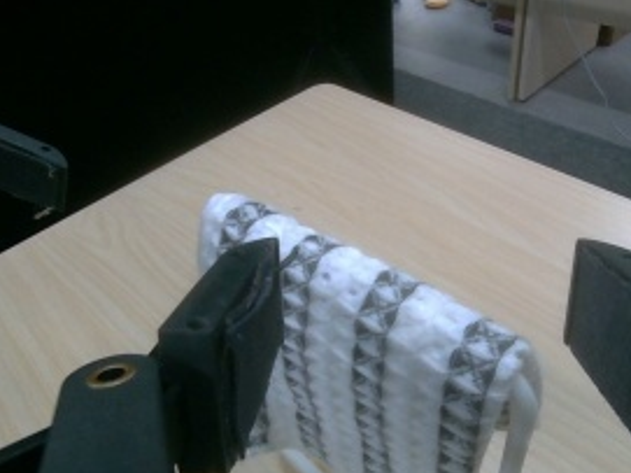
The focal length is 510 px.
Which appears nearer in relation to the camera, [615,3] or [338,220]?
[338,220]

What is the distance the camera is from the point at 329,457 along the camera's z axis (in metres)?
0.24

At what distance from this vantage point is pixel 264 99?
150.8cm

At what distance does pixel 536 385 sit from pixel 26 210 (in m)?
1.32

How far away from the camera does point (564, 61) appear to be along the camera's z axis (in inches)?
69.61

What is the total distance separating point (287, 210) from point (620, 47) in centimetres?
201.0

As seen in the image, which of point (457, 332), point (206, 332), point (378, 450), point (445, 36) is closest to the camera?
point (206, 332)

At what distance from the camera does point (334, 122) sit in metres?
0.62

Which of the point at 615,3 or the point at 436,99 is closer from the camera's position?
the point at 615,3

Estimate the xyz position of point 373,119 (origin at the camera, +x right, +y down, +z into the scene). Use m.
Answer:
(0.072, -0.141, 0.612)

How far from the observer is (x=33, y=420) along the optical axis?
0.39m

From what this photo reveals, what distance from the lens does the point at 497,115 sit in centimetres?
169.4

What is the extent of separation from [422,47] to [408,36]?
135 millimetres

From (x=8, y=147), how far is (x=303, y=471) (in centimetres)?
22.2

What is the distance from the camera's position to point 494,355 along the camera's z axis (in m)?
0.14

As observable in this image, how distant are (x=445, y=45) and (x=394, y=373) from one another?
221.6 cm

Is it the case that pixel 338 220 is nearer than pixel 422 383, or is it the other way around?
pixel 422 383

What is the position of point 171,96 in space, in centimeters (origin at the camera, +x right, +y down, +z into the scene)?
(-35.0, -34.5, 130.1)

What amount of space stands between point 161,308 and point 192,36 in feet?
3.28

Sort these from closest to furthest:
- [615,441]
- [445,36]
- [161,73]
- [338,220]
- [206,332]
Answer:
[206,332], [615,441], [338,220], [161,73], [445,36]

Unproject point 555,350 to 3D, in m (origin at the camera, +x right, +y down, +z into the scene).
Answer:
(0.173, 0.083, 0.346)

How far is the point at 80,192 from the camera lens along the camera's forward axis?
125.4 cm

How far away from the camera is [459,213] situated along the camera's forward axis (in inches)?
18.40
